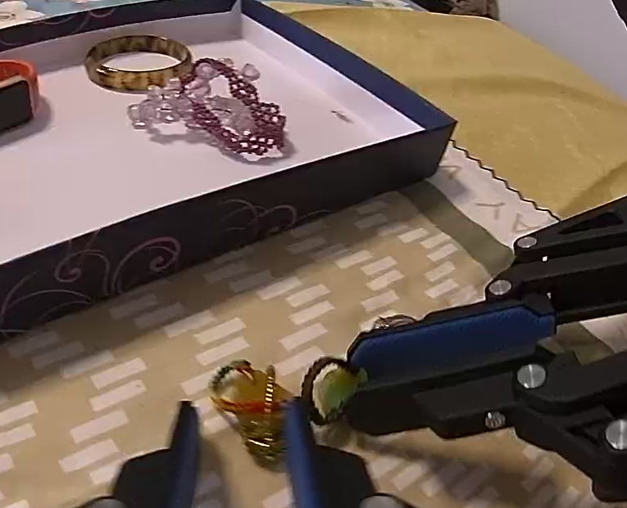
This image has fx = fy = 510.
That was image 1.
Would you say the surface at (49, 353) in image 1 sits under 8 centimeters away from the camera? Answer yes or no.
No

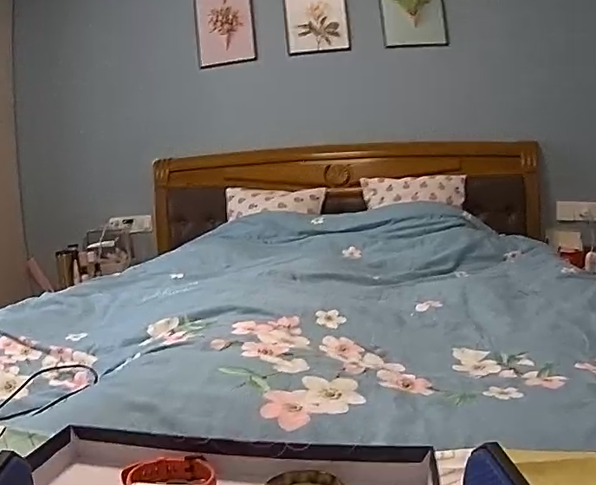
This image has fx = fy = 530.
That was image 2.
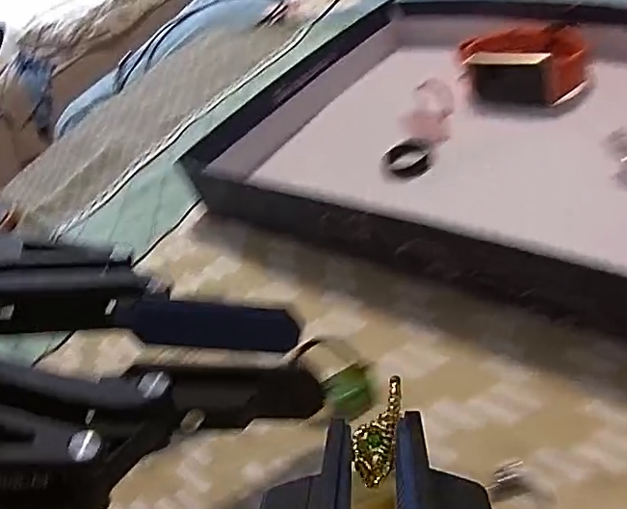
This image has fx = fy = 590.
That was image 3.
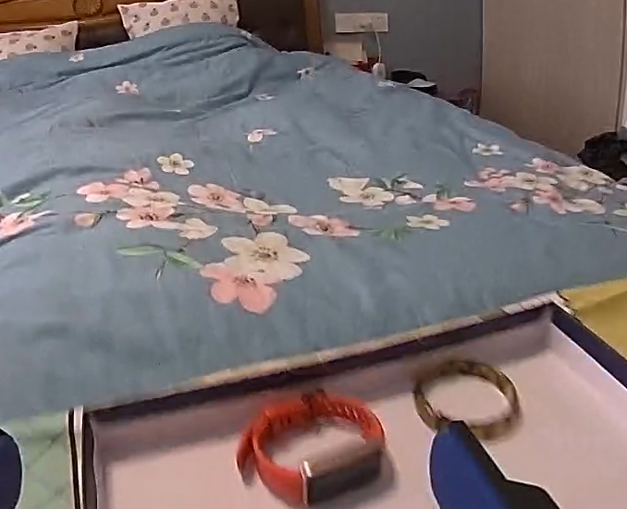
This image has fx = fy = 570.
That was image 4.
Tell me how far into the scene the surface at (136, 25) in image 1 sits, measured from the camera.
I'd say 27.6 centimeters.

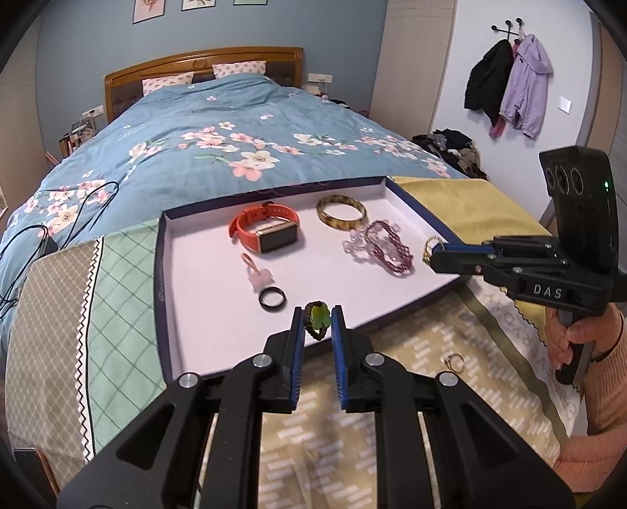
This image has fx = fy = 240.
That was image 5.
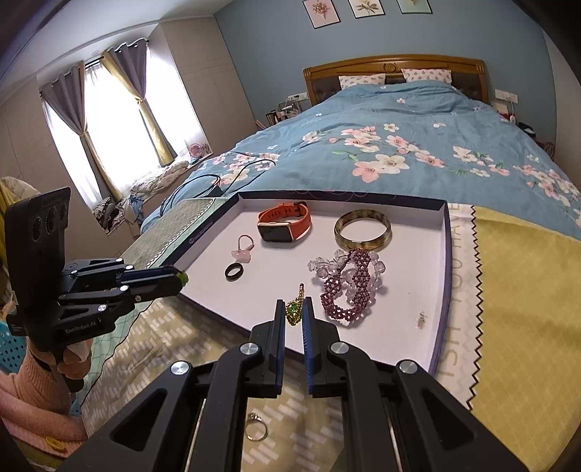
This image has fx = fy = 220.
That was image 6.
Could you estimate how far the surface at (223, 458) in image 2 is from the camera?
Estimated at 37.6 centimeters.

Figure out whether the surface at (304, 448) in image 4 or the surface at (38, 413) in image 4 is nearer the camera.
The surface at (304, 448) in image 4, I think.

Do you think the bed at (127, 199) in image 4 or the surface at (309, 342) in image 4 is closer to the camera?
The surface at (309, 342) in image 4 is closer to the camera.

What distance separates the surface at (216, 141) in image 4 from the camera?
Roughly 107.9 centimeters from the viewpoint.

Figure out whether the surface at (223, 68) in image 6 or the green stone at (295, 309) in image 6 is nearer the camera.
The green stone at (295, 309) in image 6 is the nearer one.

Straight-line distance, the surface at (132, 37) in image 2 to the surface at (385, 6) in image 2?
Around 129.7 centimeters.

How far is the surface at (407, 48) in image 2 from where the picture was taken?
Looks like 230.8 centimeters.

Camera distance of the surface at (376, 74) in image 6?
137.3 centimeters.

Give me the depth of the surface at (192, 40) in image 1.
About 30.3 centimeters.

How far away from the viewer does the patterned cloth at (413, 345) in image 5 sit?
17.7 centimeters or so.

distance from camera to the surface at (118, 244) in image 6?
Close to 160.7 centimeters.

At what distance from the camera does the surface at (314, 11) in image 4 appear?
About 217.1 centimeters from the camera.

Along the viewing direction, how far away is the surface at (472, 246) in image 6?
About 16.9 centimeters.

